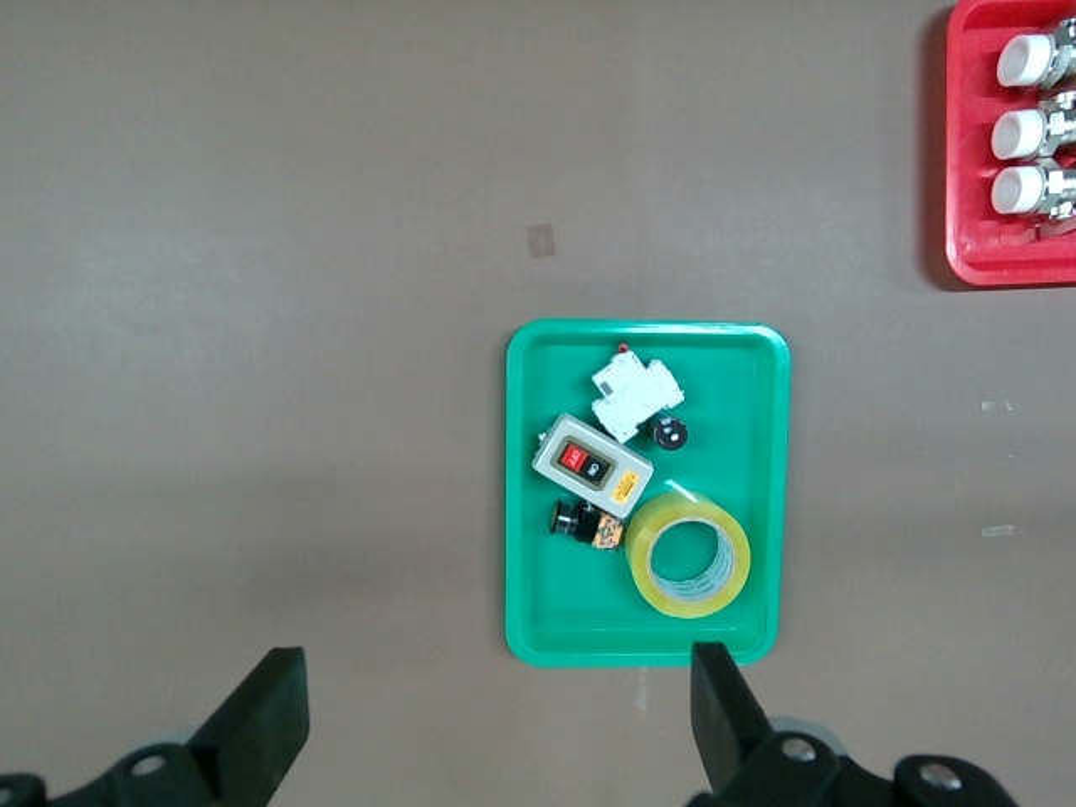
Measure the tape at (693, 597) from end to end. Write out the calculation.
Physical size ~ 12.0 cm
Opposite edges: (640, 509), (732, 600)
Apparent size = sqrt((732 - 640)**2 + (600 - 509)**2) = 129 px
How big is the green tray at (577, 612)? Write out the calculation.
Physical size ~ 33.1 cm
Opposite edges: (648, 321), (648, 664)
Apparent size = 664 - 321 = 343 px
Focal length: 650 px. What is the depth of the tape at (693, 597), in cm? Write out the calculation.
Depth = focal length * physical size / apparent size = 650 * 12.0 / 129 = 60.5 cm
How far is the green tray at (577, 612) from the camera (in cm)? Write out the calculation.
Depth = focal length * physical size / apparent size = 650 * 33.1 / 343 = 62.7 cm
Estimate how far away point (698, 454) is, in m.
0.636
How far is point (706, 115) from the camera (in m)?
0.608
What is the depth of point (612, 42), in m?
0.600
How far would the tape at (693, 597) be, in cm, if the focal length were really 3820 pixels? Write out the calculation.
Depth = focal length * physical size / apparent size = 3820 * 12.0 / 129 = 355.3 cm
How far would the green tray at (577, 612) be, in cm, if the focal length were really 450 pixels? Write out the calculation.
Depth = focal length * physical size / apparent size = 450 * 33.1 / 343 = 43.4 cm
